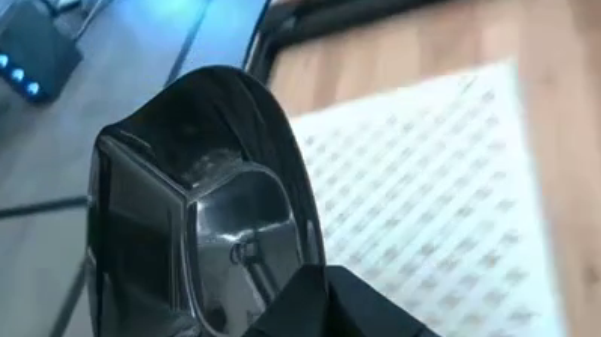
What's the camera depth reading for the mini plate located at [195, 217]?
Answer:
13.8 centimeters
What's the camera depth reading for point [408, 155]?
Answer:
24.0 centimeters
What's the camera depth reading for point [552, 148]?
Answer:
36.7 centimeters
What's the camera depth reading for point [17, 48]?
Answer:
325.0 centimeters
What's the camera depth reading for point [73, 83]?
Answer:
339.6 centimeters
